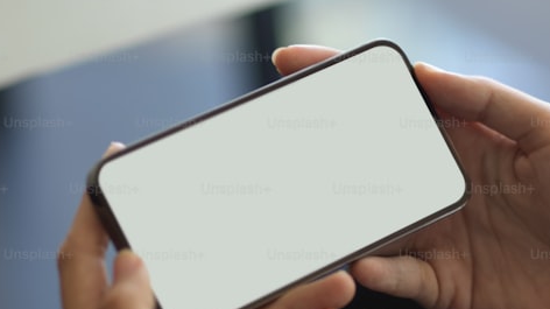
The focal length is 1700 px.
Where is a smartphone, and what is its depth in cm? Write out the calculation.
Location: (280, 187)
Opposite edges: (119, 246), (437, 120)
Size in pixels = sqrt((437 - 119)**2 + (246 - 120)**2) = 342 px
Physical size ~ 12.9 cm
Distance = focal length * physical size / size in pixels = 1700 * 12.9 / 342 = 64.1 cm
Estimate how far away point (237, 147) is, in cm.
63.9
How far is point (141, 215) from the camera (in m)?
0.629
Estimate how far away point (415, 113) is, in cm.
65.4
